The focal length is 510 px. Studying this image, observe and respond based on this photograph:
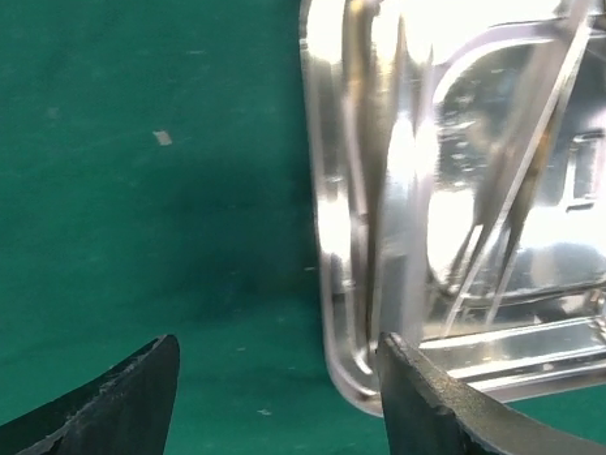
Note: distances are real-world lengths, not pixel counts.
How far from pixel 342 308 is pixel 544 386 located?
91mm

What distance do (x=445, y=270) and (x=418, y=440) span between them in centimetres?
8.2

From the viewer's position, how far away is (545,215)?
0.170 metres

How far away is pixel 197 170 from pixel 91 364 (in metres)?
0.076

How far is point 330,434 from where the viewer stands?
0.628 ft

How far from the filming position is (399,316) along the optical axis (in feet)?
0.572

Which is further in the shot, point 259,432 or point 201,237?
point 259,432

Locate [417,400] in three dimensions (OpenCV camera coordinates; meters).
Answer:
(0.023, 0.034, 0.098)

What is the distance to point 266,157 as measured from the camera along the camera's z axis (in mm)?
153

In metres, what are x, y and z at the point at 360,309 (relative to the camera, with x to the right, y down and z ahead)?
(0.019, 0.028, 0.172)

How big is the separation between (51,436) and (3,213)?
94 mm

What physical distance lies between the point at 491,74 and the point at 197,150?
0.295 ft

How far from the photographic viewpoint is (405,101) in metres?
0.151

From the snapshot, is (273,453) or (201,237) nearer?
(201,237)

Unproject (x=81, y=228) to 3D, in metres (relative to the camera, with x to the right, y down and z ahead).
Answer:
(-0.067, 0.000, 0.153)

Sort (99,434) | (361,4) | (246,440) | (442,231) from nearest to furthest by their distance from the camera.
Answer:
(99,434) → (361,4) → (442,231) → (246,440)

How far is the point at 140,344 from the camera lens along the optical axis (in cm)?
16.8

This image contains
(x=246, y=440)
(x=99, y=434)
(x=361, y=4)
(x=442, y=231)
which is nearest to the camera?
(x=99, y=434)

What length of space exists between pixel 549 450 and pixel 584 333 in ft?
0.472

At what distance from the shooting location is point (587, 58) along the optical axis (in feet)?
0.507

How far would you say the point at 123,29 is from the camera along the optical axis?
0.137 meters

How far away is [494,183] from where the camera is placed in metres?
0.164

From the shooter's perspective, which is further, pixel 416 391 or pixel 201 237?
pixel 201 237
